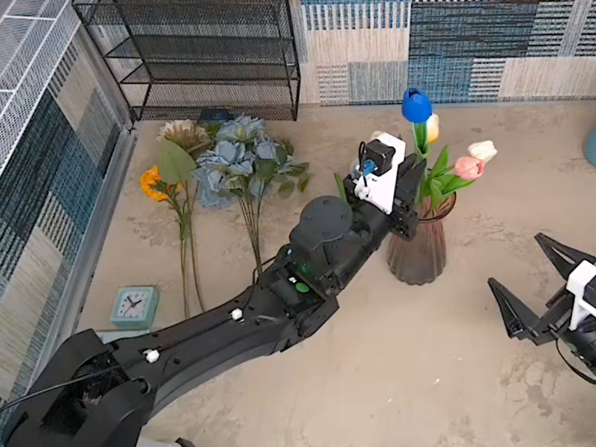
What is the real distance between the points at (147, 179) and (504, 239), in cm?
68.7
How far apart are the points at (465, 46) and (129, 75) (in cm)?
68.4
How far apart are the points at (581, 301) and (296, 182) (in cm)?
61.8
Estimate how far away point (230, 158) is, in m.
0.997
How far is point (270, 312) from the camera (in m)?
0.568
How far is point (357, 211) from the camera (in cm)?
67.1
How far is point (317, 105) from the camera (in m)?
1.271
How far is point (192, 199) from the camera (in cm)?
104.7
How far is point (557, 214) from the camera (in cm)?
105.6
